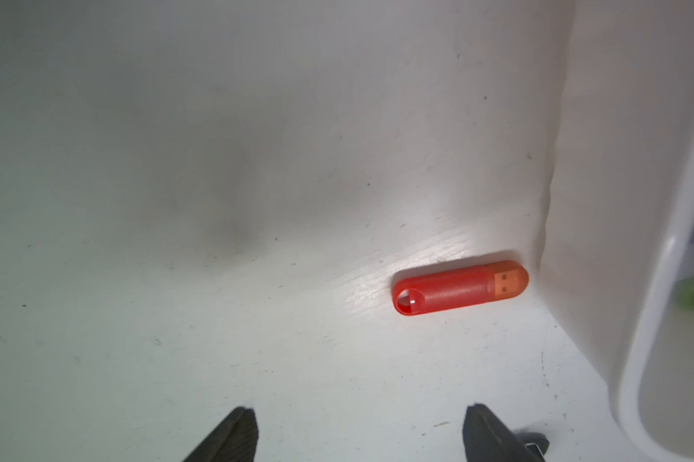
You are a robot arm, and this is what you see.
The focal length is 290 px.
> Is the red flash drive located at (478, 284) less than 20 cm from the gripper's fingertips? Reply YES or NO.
YES.
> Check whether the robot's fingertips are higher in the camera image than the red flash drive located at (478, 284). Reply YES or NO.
NO.
